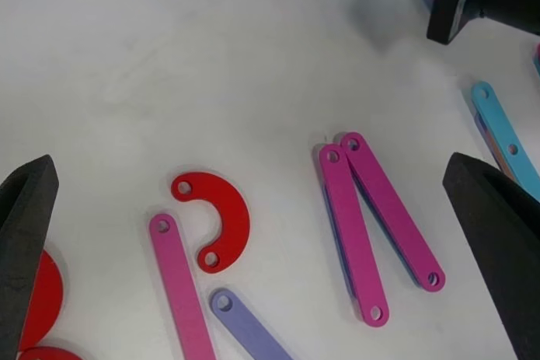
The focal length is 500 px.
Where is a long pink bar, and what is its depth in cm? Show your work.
Location: (339, 187)
Endpoints: (326, 145), (376, 326)
Size in the image = √((376 − 326)² + (326 − 145)²) = 188 px
Actual size ≈ 13.0 cm
Distance = focal length × actual size / size in the image = 500 × 13.0 / 188 = 34.6 cm
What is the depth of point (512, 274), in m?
0.097
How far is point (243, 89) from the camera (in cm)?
36.4
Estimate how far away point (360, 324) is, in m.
0.349
